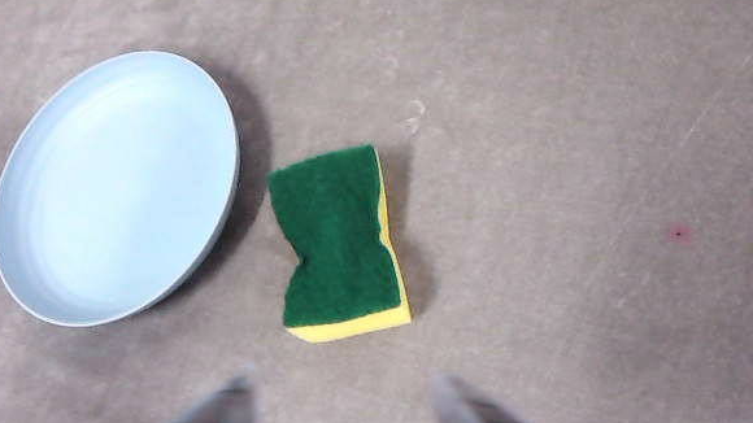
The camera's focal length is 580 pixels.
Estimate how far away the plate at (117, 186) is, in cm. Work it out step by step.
Physical size ≈ 20.5 cm
Edges: (12, 294), (218, 88)
Size in the image = sqrt((218 - 12)^2 + (294 - 88)^2) = 291 px
Distance from the camera = focal length * physical size / size in the image = 580 * 20.5 / 291 = 40.9 cm
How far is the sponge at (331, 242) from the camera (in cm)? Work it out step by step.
Physical size ≈ 10.4 cm
Edges: (315, 157), (350, 336)
Size in the image = sqrt((350 - 315)^2 + (336 - 157)^2) = 182 px
Distance from the camera = focal length * physical size / size in the image = 580 * 10.4 / 182 = 33.1 cm
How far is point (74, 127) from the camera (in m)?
0.449
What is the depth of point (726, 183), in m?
0.292
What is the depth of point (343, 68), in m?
0.392
